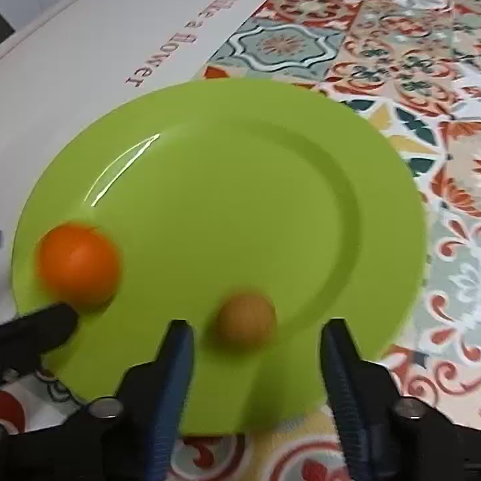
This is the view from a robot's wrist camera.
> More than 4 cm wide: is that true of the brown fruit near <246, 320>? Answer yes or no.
No.
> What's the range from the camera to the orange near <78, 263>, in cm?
It's about 16.6 cm away.
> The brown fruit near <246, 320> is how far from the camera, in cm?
Somewhere near 16.0 cm.
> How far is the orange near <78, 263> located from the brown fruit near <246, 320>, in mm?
About 76 mm apart.
